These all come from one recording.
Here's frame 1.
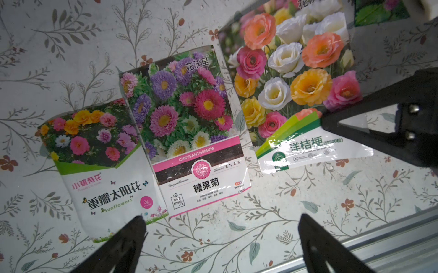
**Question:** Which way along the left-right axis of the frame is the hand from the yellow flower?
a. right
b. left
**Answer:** b. left

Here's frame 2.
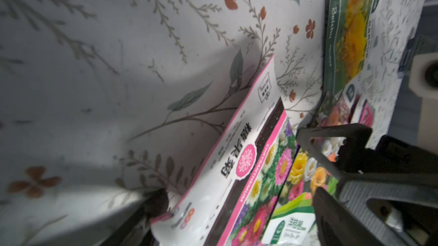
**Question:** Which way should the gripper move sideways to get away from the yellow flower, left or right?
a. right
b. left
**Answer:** b. left

